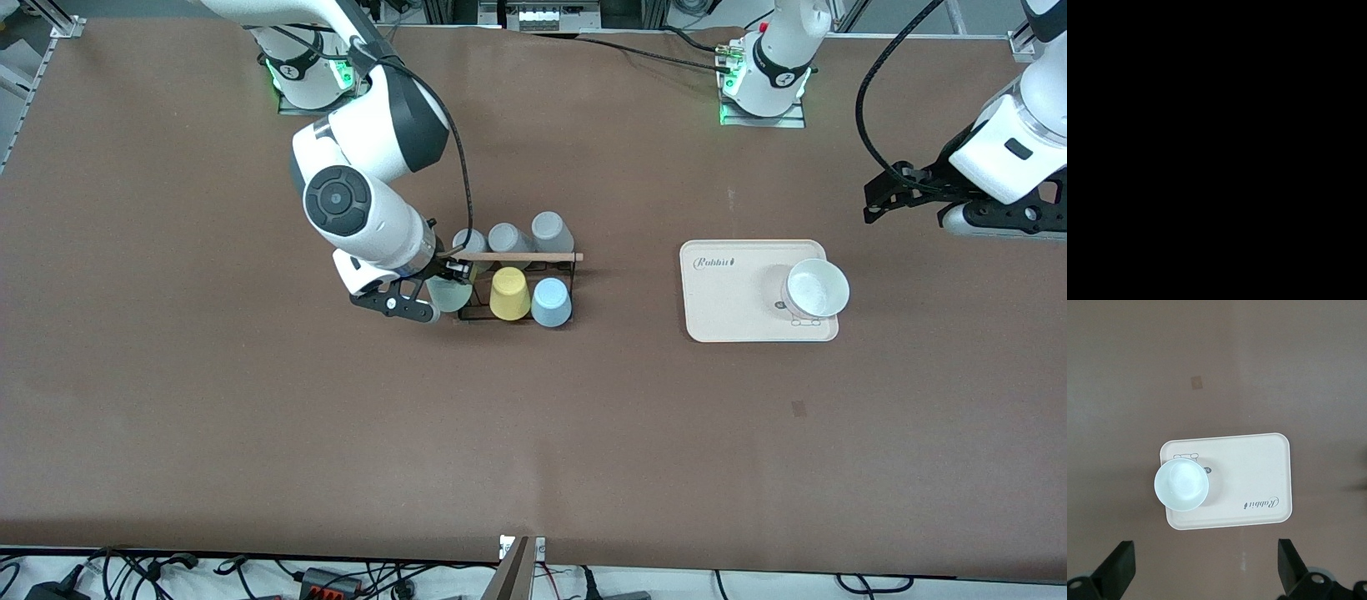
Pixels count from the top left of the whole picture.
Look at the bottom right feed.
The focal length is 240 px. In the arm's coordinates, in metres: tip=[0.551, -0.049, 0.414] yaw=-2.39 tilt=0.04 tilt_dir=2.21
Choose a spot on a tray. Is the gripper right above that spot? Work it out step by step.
Tray: pixel (1258, 481)
Going straight down, the gripper lands at: (1219, 455)
Gap right in the picture: about 0.093 m
Gap up in the picture: about -0.065 m
Picture right, in the arm's axes = (cos(yaw), sin(yaw)) = (cos(-2.39), sin(-2.39)) = (-0.731, -0.683)
Picture up, in the arm's axes = (-sin(yaw), cos(yaw)) = (0.683, -0.731)
Move = gap right * picture right + gap up * picture up = 0.093 * (-0.731, -0.683) + (-0.065) * (0.683, -0.731) = (-0.112, -0.016) m
New position = tip + move = (0.551, -0.049) + (-0.112, -0.016) = (0.439, -0.065) m
Distance to move = sqrt((-0.112)^2 + (-0.016)^2) = 0.113 m
Lined up (within 0.02 m)? 0.113 >= 0.02, so no
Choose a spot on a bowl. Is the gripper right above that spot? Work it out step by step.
Bowl: pixel (1181, 484)
Going straight down, the gripper lands at: (1219, 455)
Gap right in the picture: about -0.090 m
Gap up in the picture: about -0.065 m
Picture right, in the arm's axes = (cos(yaw), sin(yaw)) = (cos(-2.39), sin(-2.39)) = (-0.731, -0.683)
Picture up, in the arm's axes = (-sin(yaw), cos(yaw)) = (0.683, -0.731)
Move = gap right * picture right + gap up * picture up = -0.090 * (-0.731, -0.683) + (-0.065) * (0.683, -0.731) = (0.021, 0.109) m
New position = tip + move = (0.551, -0.049) + (0.021, 0.109) = (0.572, 0.060) m
Distance to move = sqrt(0.021^2 + 0.109^2) = 0.111 m
Lined up (within 0.02 m)? 0.111 >= 0.02, so no
